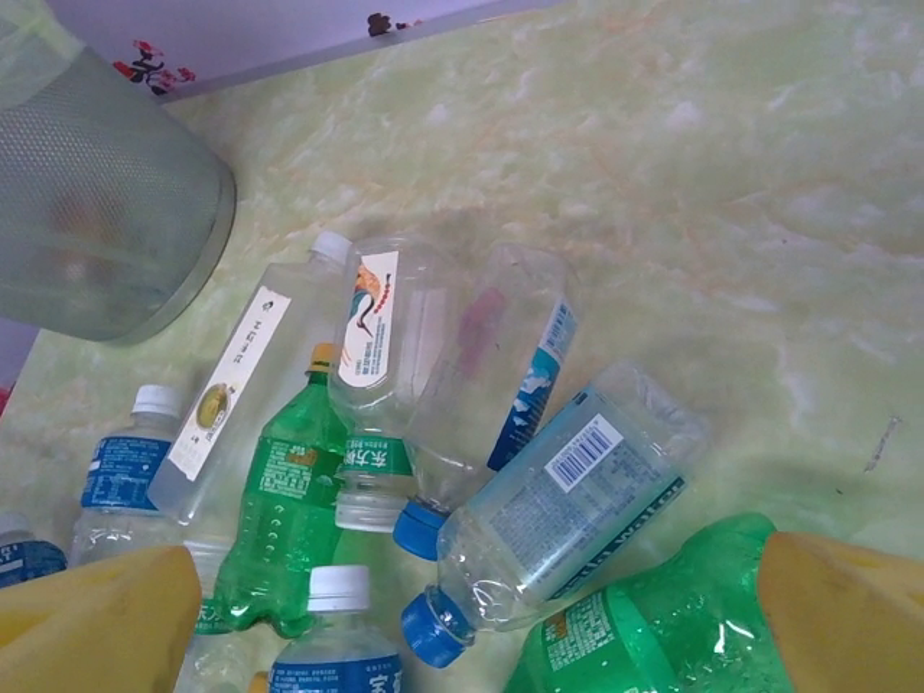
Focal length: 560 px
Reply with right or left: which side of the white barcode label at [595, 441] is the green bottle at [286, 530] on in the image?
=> left
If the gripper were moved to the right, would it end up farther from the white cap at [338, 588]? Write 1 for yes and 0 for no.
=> 1
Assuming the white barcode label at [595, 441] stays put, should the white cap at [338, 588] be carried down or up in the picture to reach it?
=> up
